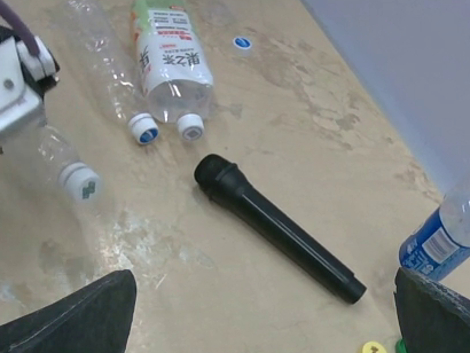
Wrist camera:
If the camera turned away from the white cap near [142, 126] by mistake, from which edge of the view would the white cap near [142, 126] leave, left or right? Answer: Left.
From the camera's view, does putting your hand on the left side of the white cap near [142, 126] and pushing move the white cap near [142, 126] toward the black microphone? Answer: Yes.
